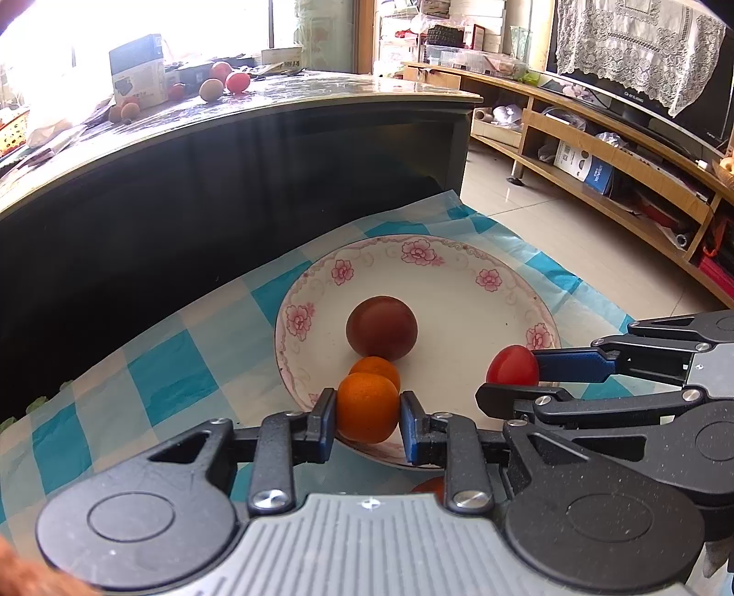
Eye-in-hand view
What is the depth value of the spot at x=259, y=272?
Answer: 27 centimetres.
I want to know how far the spot at x=259, y=272 is from the spot at x=480, y=150.
Answer: 147 centimetres.
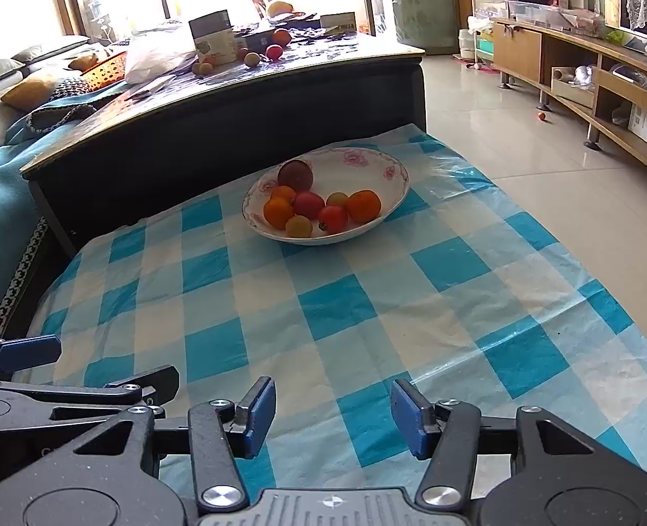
What is the depth value of the spot at x=412, y=94?
Answer: 48 centimetres.
I want to know how far the spot at x=373, y=257 is from the spot at x=107, y=215.
Answer: 45 centimetres.
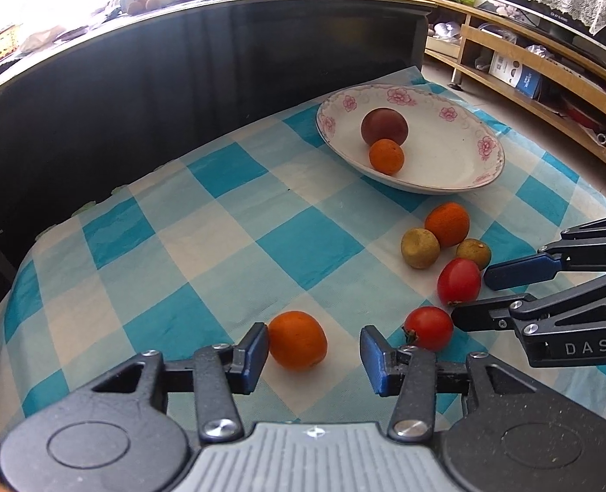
What is the depth value of the spot at x=383, y=248?
Answer: 23 centimetres.
I want to know how far the spot at x=383, y=248 is from the spot at x=404, y=430.
Answer: 18 centimetres.
